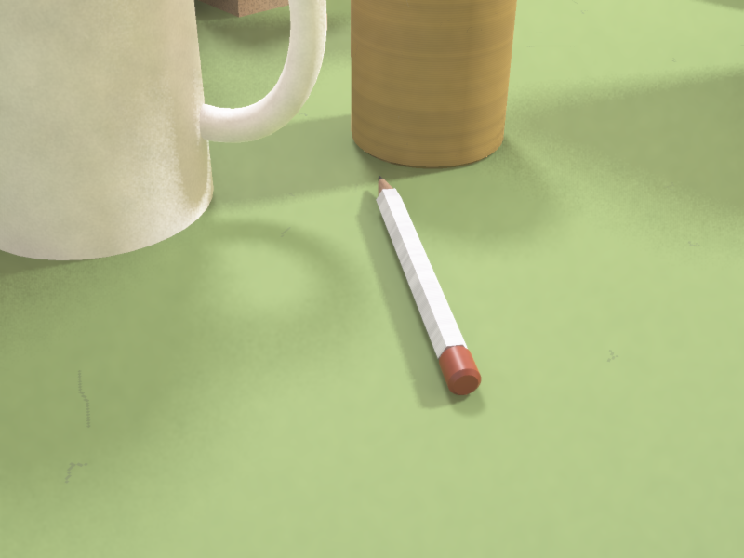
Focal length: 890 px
Guess how far the point at <3, 205> is from the lens.
1) 0.471 m
2) 0.171 m
3) 0.240 m
4) 0.336 m
3
What depth does the camera see the pencil at <428, 295> at?
1) 0.221 m
2) 0.466 m
3) 0.321 m
4) 0.677 m
1
Quick check: how far is the pencil at <428, 295> from the point at <429, 329>?
0.011 m.
Depth estimate for the point at <396, 210>, please.
1) 0.146 m
2) 0.447 m
3) 0.256 m
4) 0.084 m
3
Given 0.1 m, is the point at <429, 329> nearer the camera than that?
1) No
2) Yes
1
Camera-to-point at <20, 165> range?
1) 0.230 m
2) 0.365 m
1
